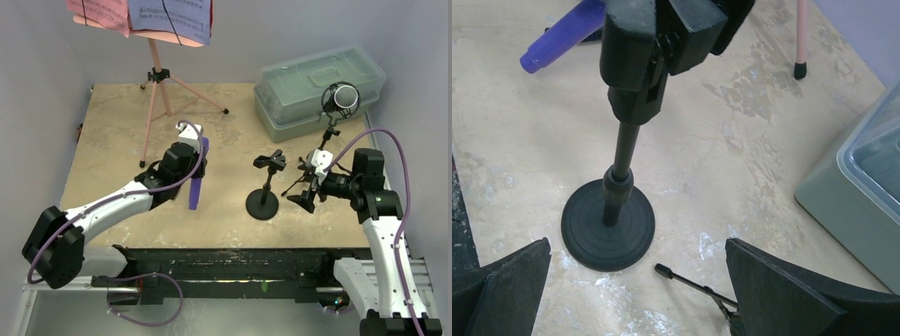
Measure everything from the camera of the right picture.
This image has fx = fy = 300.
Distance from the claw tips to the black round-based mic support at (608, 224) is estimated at 201mm.
